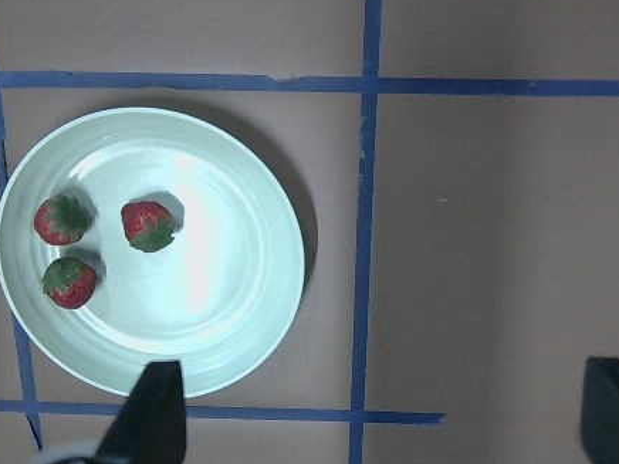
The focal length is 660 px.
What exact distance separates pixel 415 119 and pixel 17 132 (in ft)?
0.830

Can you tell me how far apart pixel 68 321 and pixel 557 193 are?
0.333 metres

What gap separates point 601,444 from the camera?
0.437 feet

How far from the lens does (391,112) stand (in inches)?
16.14

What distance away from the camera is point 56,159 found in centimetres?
41.6

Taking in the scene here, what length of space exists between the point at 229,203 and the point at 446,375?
19.3cm

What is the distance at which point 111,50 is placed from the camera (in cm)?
40.9

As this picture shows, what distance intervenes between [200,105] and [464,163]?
170 mm

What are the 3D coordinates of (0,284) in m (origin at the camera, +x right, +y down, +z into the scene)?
(-0.212, 0.036, 0.464)

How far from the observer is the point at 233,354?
451mm

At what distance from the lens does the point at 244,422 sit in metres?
0.485

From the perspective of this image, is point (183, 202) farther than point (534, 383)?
No

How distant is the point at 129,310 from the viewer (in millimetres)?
455

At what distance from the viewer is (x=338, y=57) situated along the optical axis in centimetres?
40.2

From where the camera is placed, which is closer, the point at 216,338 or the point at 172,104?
the point at 172,104

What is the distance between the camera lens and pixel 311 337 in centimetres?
46.1

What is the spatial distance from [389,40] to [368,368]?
0.729 ft

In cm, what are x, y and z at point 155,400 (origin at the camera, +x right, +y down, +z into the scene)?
(-2.9, 3.2, 12.6)

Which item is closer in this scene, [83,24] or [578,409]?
[83,24]

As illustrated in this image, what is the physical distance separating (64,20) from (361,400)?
0.318 metres

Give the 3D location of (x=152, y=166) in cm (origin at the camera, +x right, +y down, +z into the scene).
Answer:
(-9.9, -4.1, 42.3)
